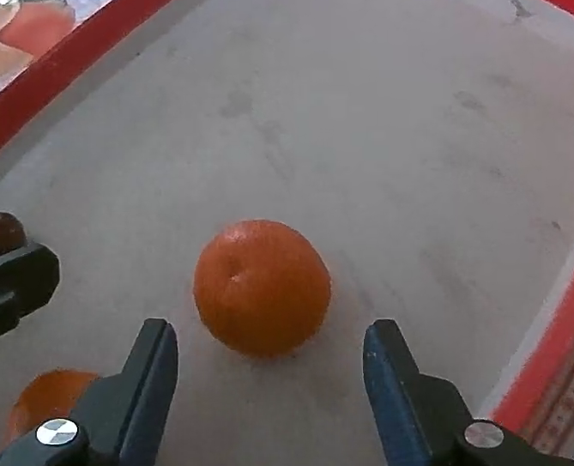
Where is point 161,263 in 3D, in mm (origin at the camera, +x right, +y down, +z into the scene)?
(-40, 10, 167)

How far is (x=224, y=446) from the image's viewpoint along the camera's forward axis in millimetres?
138

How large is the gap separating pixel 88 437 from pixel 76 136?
0.150 m

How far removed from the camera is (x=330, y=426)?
0.138 metres

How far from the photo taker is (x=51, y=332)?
0.521 feet

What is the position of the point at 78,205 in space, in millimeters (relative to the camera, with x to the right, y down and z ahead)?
(-76, -9, 182)

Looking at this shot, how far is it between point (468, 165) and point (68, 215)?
0.468 feet

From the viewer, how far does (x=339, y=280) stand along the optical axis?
0.519 ft

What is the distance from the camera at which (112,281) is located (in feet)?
0.545

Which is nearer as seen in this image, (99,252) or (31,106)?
(99,252)

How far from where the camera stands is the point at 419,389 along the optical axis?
0.305 feet

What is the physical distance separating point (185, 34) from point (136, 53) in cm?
2.3

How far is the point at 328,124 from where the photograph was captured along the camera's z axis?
187 millimetres

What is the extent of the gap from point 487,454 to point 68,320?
0.134m

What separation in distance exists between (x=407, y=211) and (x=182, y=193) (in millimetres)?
76

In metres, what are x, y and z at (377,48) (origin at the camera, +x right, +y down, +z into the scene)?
(0.037, -0.074, 0.203)

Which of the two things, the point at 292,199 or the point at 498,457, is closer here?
the point at 498,457

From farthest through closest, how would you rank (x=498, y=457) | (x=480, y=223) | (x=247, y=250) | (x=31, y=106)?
(x=31, y=106)
(x=480, y=223)
(x=247, y=250)
(x=498, y=457)

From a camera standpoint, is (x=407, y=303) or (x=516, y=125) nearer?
(x=407, y=303)

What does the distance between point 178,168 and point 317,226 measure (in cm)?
5.5

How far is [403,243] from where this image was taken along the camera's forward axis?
16.2cm

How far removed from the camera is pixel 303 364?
14.7cm

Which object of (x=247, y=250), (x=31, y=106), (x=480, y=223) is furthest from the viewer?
(x=31, y=106)
